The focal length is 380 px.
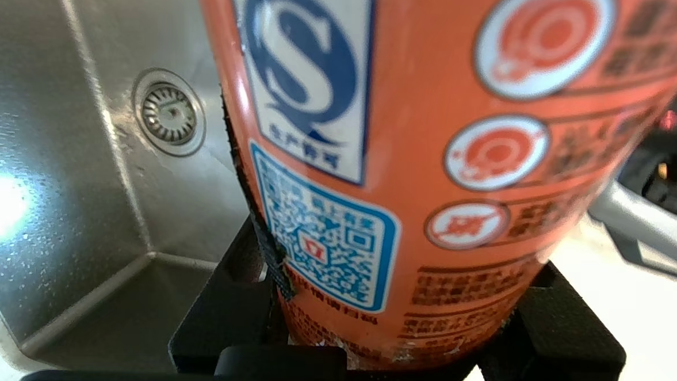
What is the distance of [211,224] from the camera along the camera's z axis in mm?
546

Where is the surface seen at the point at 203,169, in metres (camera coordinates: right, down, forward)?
(-0.183, -0.029, 0.511)

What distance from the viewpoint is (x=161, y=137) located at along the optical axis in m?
0.511

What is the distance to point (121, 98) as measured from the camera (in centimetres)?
50.6

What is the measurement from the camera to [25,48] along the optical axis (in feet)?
1.423

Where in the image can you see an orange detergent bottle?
(434, 149)

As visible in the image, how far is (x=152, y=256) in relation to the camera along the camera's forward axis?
0.610m

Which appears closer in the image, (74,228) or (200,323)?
(200,323)

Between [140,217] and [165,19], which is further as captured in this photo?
[140,217]

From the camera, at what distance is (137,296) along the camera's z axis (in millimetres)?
541

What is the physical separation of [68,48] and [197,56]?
0.182m

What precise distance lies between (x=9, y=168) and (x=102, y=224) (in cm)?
13.8

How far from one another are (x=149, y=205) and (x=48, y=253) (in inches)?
5.40

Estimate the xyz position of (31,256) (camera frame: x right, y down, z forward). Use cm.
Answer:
(-37.7, 8.1, 45.9)

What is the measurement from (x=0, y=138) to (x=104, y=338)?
0.870ft

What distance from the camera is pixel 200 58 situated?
44.7 cm

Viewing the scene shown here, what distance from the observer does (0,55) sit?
412 millimetres
